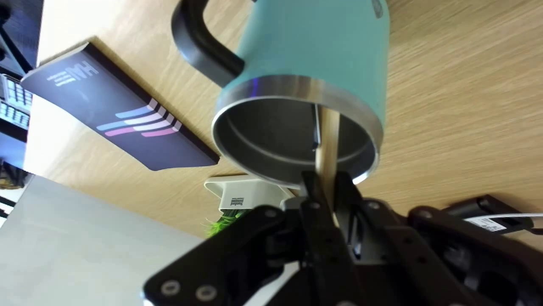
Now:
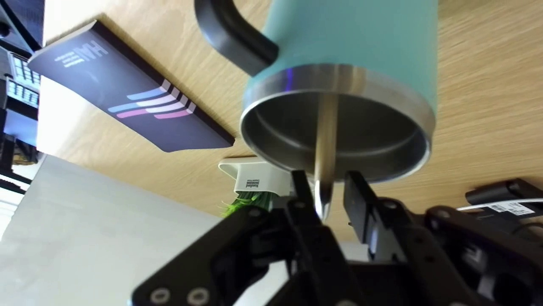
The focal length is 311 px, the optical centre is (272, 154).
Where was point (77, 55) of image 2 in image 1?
[69, 74]
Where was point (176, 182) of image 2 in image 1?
[163, 202]
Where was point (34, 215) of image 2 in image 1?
[17, 237]
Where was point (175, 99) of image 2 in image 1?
[162, 117]
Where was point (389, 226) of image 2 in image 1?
on the gripper
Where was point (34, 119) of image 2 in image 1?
[24, 141]
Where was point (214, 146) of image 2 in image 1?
[200, 164]
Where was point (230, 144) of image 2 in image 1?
[215, 162]
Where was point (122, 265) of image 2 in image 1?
[104, 290]
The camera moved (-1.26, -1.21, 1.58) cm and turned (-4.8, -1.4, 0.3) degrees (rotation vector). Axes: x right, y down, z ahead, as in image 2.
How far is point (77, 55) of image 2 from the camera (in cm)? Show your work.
In image 1: (69, 74)
Lens distortion: small
With the camera's turn undone = (69, 74) rotated by (4.8, 1.4, -0.3) degrees = (74, 48)
Disparity in y = 48 - 55 = -7 px, too small to triangulate
Estimated depth ~ 31.2 cm
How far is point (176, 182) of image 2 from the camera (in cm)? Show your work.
In image 1: (163, 202)
Lens distortion: small
With the camera's turn undone = (163, 202) rotated by (4.8, 1.4, -0.3) degrees = (173, 176)
Disparity in y = 176 - 182 = -6 px, too small to triangulate
Estimated depth ~ 69.8 cm
